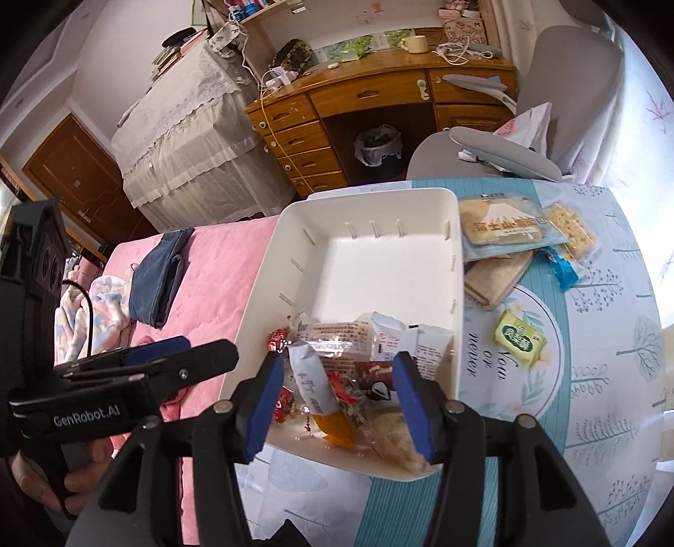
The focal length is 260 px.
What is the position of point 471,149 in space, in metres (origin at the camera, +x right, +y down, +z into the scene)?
(0.226, -0.239, 0.348)

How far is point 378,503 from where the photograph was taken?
216 millimetres

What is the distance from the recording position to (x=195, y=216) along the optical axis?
159.1cm

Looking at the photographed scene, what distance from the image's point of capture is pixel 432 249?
34.3cm

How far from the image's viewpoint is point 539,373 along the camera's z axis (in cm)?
21.9

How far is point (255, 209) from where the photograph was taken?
1.456 meters

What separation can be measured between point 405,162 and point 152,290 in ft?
4.623

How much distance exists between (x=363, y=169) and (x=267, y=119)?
63.8 centimetres

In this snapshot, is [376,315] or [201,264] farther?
[201,264]

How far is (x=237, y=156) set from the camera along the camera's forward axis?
1.122 m

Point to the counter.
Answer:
[589, 379]

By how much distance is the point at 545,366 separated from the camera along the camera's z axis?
21.8 cm

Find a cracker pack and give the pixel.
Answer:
[571, 227]

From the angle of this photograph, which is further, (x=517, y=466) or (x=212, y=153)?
(x=212, y=153)

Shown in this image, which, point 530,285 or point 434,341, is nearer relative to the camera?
point 434,341

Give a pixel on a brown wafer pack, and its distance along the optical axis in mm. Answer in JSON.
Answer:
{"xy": [497, 274], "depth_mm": 277}

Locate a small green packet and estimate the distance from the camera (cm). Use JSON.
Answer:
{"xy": [520, 339], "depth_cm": 23.2}

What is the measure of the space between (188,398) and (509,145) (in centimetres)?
89.0

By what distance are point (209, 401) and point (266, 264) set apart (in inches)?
15.83

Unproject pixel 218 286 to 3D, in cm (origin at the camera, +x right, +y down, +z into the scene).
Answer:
(-33.8, -0.8, 67.6)

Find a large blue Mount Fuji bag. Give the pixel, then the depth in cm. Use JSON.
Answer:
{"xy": [501, 229], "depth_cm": 26.5}

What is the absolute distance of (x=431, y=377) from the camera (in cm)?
22.1
